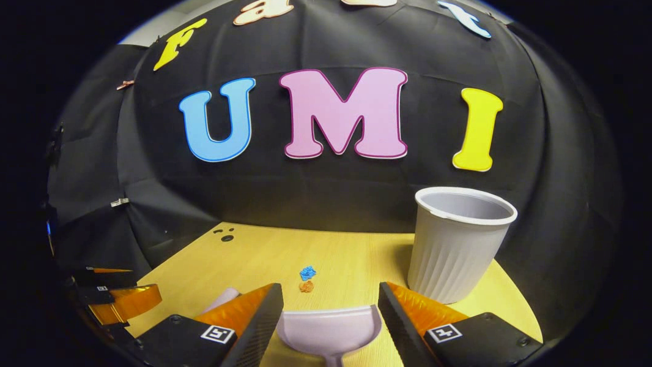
pixel (429, 119) range from camera:
49.8 centimetres.
the white ribbed garbage bin @ (458, 245) camera distance:
26.6 centimetres.
the matching dustpan @ (329, 334) depth from viewpoint:
26.4 centimetres.
